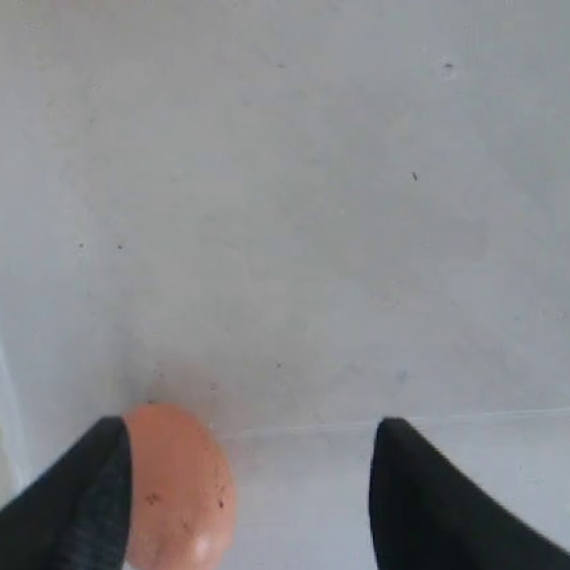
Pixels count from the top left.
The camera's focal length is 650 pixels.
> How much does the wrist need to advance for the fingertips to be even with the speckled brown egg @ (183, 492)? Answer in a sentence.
In the pointing direction, the distance still to close between the jaws and the speckled brown egg @ (183, 492) is 5.9cm.
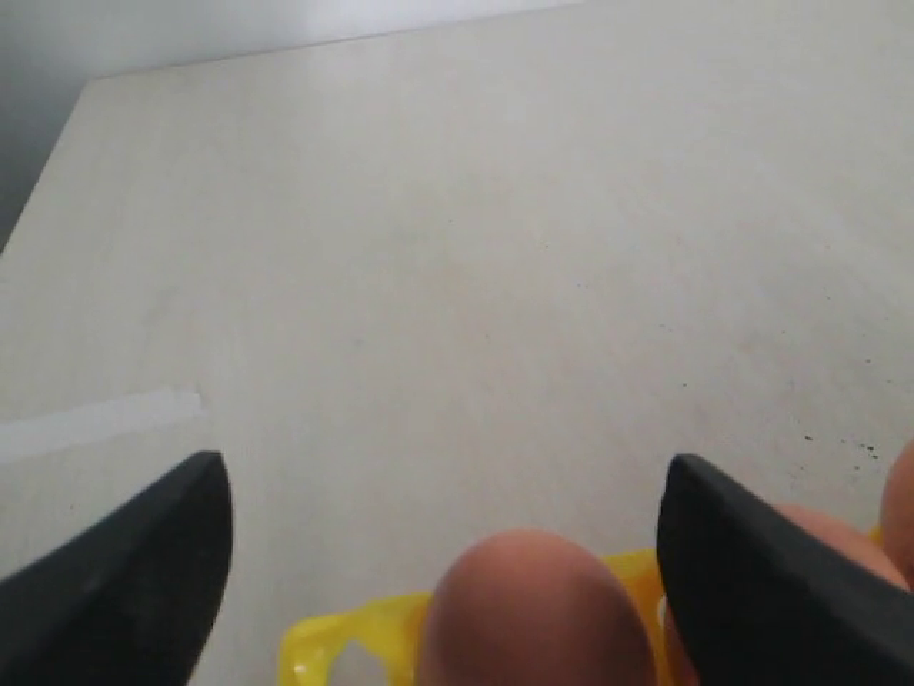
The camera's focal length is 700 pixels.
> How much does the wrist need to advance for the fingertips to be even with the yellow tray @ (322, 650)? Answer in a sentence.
In the pointing direction, the distance still to close between the jaws and the yellow tray @ (322, 650) is 1.6cm.
